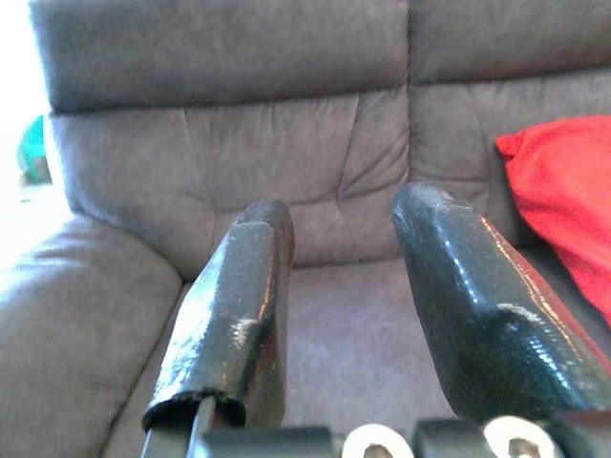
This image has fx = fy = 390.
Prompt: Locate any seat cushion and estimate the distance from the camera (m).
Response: [353, 334], 0.510 metres

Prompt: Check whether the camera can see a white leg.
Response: No.

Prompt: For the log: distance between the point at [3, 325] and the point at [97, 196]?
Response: Roughly 0.279 metres.

